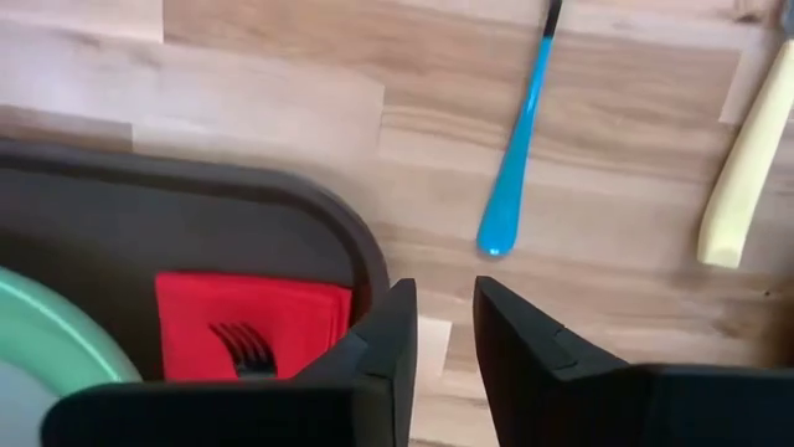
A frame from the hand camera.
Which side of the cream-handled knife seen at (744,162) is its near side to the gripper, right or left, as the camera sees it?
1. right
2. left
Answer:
2.
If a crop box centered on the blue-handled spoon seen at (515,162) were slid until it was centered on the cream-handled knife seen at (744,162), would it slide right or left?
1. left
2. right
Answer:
2.
